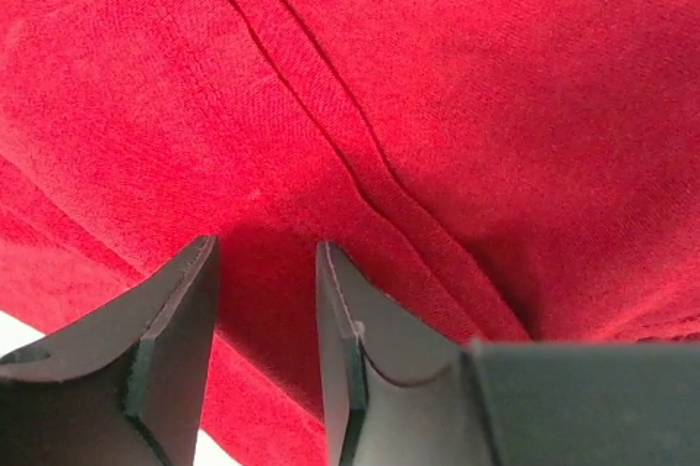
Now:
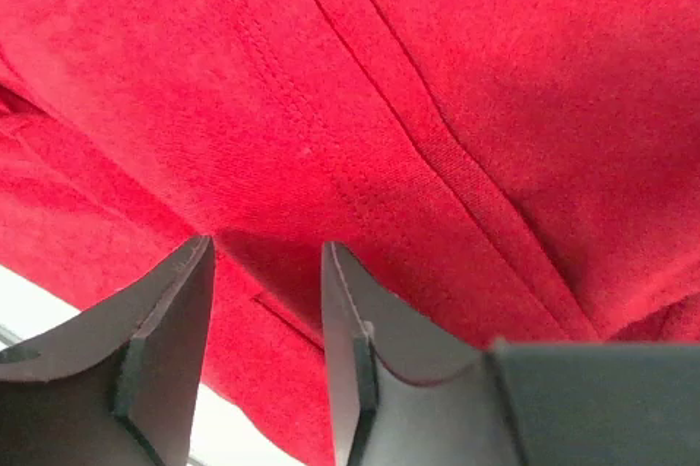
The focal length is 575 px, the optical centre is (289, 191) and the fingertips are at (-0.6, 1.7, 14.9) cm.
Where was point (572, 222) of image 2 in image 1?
[520, 268]
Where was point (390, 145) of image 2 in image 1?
[338, 190]
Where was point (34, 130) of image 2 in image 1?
out of view
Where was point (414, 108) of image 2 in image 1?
[359, 154]
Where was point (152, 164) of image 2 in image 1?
[99, 209]
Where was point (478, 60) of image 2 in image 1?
[418, 106]
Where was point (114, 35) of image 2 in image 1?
[55, 75]
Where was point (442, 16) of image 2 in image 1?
[380, 59]
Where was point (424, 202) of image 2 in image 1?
[376, 246]
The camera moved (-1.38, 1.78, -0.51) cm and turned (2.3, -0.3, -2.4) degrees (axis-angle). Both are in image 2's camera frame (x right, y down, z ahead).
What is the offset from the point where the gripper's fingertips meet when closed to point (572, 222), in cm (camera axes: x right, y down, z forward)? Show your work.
Match in image 1: (520, 268)
Lens distortion: small
With the camera's turn undone = (520, 268) rotated by (-2.3, 0.3, 2.4) degrees = (521, 302)
Parallax in y = 302 - 222 = 80 px
Pixels from centre = 302 - 191 = 111 px
Depth = (focal length × move down - pixels from centre × move ahead) / parallax = (575 × 1.78 - 111 × (-0.51)) / 80 = (1023.5 - (-56.61)) / 80 = 1080.11 / 80 = 13.5 cm
Right of the camera = (x - centre x) × depth / focal length = (572 - 289) × 13.5 / 575 = 6.6 cm
Down from the camera = (y - centre y) × depth / focal length = (222 - 191) × 13.5 / 575 = 0.7 cm
Offset = (right, down, depth) - fingertips = (6.6, 0.7, 13.5) - (-0.6, 1.7, 14.9) = (7.2, -1.0, -1.4) cm
Between the fingers? no
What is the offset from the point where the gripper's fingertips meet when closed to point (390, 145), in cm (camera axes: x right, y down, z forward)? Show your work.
Match in image 1: (338, 190)
Lens distortion: small
With the camera's turn undone = (338, 190) rotated by (-2.3, 0.3, 2.4) degrees = (341, 215)
Parallax in y = 215 - 145 = 70 px
Pixels from centre = 215 - 191 = 24 px
Depth = (focal length × move down - pixels from centre × move ahead) / parallax = (575 × 1.78 - 24 × (-0.51)) / 70 = (1023.5 - (-12.24)) / 70 = 1035.74 / 70 = 14.8 cm
Right of the camera = (x - centre x) × depth / focal length = (390 - 289) × 14.8 / 575 = 2.6 cm
Down from the camera = (y - centre y) × depth / focal length = (145 - 191) × 14.8 / 575 = -1.2 cm
Offset = (right, down, depth) - fingertips = (2.6, -1.2, 14.8) - (-0.6, 1.7, 14.9) = (3.2, -2.9, -0.1) cm
Between the fingers? no
